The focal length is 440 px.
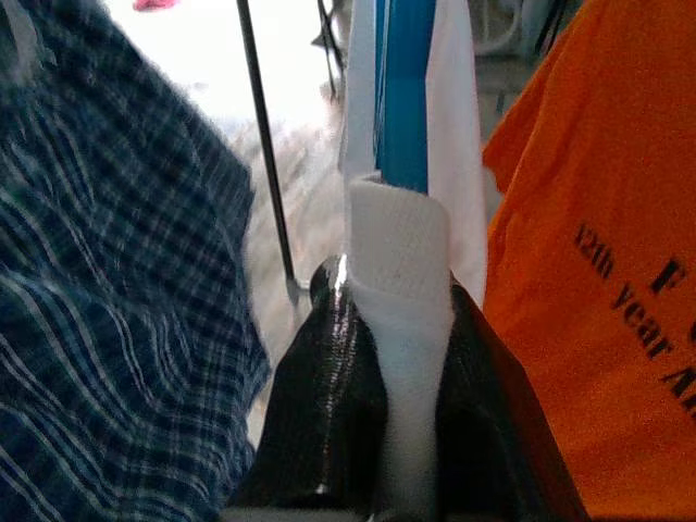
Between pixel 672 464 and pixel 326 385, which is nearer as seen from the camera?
pixel 326 385

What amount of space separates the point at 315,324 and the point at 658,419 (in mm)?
334

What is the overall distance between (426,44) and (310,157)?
3.606ft

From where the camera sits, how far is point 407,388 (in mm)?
61

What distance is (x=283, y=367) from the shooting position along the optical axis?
62mm

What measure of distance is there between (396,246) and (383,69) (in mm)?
53

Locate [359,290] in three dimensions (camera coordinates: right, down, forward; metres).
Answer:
(0.002, 0.005, 0.064)

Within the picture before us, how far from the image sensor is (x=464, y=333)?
0.063 m

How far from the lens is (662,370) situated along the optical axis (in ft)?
0.940

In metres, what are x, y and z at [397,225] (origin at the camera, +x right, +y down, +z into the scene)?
(0.007, -0.005, 0.064)

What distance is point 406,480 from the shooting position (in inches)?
2.35

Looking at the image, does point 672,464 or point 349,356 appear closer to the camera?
point 349,356

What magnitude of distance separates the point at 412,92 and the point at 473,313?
0.173 feet

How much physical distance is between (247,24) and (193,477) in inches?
24.22

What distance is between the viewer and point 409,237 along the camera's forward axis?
64 mm

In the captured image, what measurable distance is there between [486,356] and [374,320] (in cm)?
1.6

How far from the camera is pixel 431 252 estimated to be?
2.55 inches

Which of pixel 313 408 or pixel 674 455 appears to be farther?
pixel 674 455

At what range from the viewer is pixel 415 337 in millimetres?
61

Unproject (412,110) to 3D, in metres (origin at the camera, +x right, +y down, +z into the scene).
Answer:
(0.014, -0.032, 0.094)

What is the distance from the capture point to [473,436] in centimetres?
5.6
